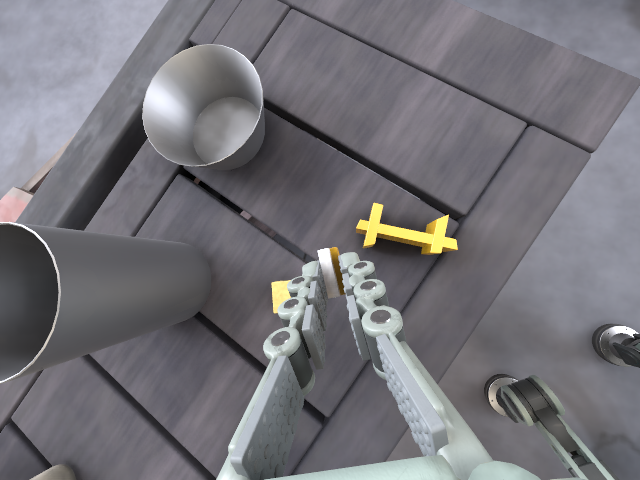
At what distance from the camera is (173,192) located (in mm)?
244

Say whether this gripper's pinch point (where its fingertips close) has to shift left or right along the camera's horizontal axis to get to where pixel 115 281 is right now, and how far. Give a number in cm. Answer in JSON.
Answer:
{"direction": "left", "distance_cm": 12.9}

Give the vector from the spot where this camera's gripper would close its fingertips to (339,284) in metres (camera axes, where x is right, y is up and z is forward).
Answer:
(0.005, -0.003, 0.012)

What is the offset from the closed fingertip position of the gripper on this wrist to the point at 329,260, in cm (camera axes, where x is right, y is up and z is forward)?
(-0.2, 1.4, 1.0)

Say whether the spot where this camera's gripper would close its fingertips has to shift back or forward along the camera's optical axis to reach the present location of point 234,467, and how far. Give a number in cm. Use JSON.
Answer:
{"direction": "back", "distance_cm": 9.1}

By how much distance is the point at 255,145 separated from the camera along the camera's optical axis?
21.6 centimetres

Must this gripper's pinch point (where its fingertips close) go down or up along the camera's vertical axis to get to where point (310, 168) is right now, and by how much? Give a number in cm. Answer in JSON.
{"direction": "up", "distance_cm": 9.8}

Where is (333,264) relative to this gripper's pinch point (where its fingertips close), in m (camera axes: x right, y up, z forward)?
(0.001, 0.011, 0.015)

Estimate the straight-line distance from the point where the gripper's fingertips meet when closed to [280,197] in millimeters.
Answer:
116

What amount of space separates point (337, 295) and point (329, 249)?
0.032 m

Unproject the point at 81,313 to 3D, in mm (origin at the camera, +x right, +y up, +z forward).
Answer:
(-123, -38, 119)

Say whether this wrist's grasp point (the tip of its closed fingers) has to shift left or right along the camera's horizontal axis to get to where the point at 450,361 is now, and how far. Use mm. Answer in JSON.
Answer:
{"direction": "right", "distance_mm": 99}

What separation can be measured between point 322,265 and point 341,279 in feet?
0.055

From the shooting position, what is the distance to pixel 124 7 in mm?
857

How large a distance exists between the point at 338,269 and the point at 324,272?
1.1 cm

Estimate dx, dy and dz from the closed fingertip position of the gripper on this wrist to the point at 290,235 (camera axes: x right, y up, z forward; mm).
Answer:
(-37, 32, 75)

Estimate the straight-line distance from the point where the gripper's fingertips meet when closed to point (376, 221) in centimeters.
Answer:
6.9

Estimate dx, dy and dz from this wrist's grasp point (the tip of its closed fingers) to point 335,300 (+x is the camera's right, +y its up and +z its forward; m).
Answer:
(0.005, -0.027, 0.063)

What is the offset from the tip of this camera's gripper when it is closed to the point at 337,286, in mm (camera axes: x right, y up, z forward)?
(3, -3, 7)

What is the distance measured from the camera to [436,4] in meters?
0.224
